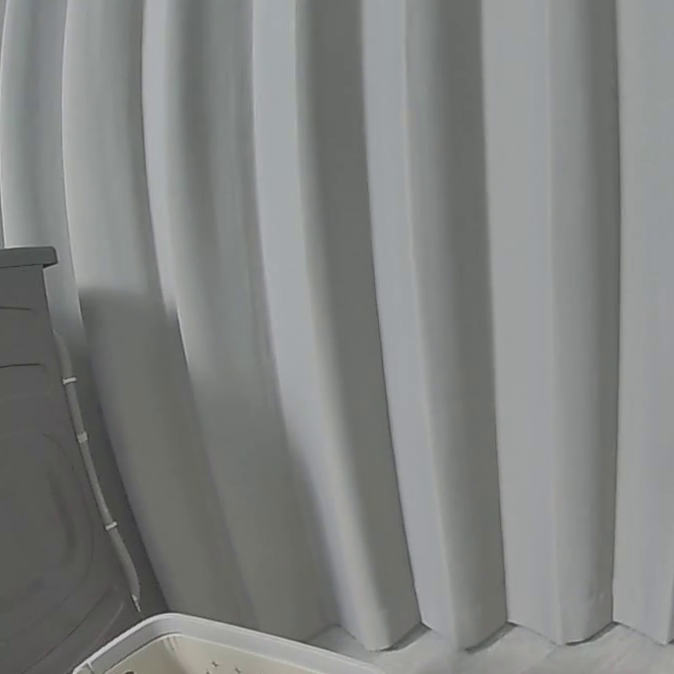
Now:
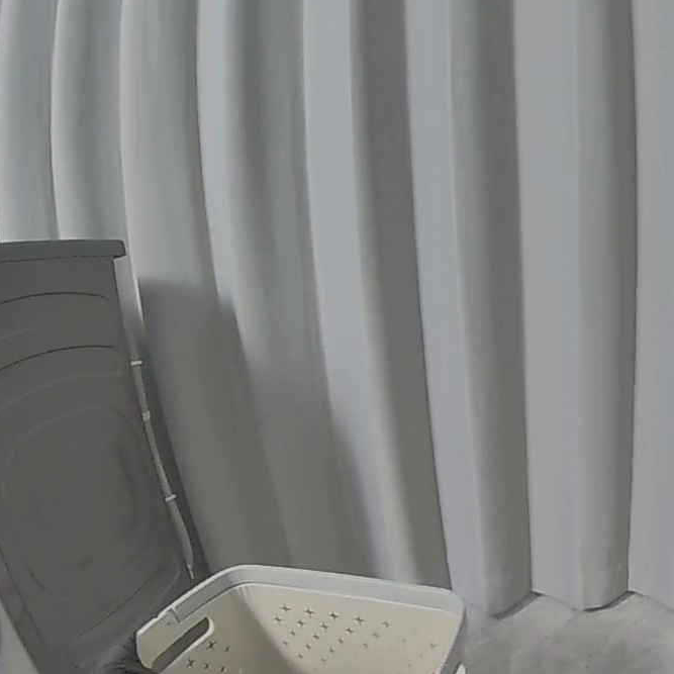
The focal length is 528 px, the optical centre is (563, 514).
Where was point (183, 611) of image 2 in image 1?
[102, 666]
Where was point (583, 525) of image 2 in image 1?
[560, 554]
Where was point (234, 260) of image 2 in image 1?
[177, 267]
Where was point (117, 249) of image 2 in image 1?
[48, 257]
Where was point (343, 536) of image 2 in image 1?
[300, 561]
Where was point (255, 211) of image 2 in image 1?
[195, 210]
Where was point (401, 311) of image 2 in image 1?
[354, 317]
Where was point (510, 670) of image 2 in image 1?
out of view
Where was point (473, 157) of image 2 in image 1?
[430, 141]
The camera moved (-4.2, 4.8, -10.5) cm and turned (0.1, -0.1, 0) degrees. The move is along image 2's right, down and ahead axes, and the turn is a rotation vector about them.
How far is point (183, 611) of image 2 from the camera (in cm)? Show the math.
In image 1: (102, 666)
Lens distortion: too large to triangulate
Depth ≈ 56.4 cm
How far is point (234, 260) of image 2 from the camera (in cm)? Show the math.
In image 1: (177, 267)
Lens distortion: too large to triangulate
Depth ≈ 77.2 cm
